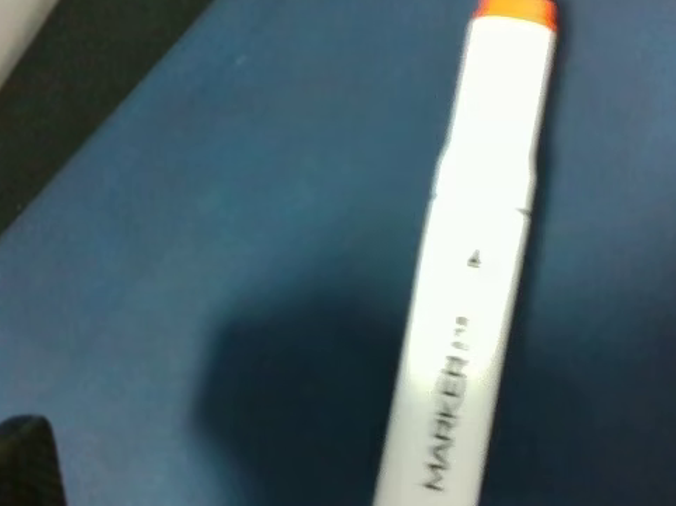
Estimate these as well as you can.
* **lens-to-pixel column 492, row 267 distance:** 132 millimetres
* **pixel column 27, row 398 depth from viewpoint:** 154 millimetres
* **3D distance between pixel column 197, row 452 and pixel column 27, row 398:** 33 millimetres
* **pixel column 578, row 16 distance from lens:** 147 millimetres
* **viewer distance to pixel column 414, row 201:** 146 millimetres
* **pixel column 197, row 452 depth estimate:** 146 millimetres
